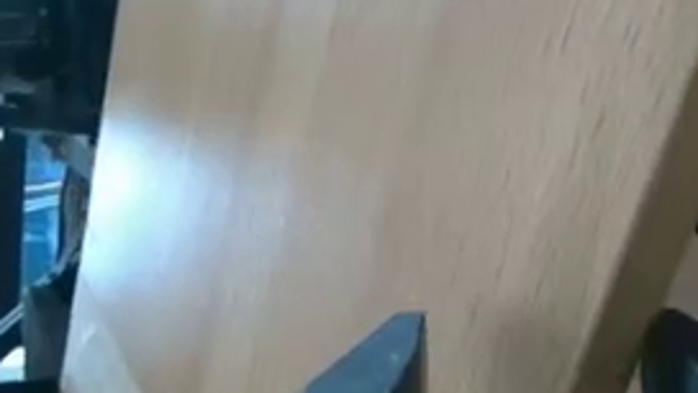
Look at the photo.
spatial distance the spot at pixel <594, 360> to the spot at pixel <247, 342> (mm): 97
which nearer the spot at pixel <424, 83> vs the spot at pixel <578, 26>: spot at pixel <578, 26>
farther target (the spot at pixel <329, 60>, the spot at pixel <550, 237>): spot at pixel <329, 60>
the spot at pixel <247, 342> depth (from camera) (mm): 180
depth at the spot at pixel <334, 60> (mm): 156
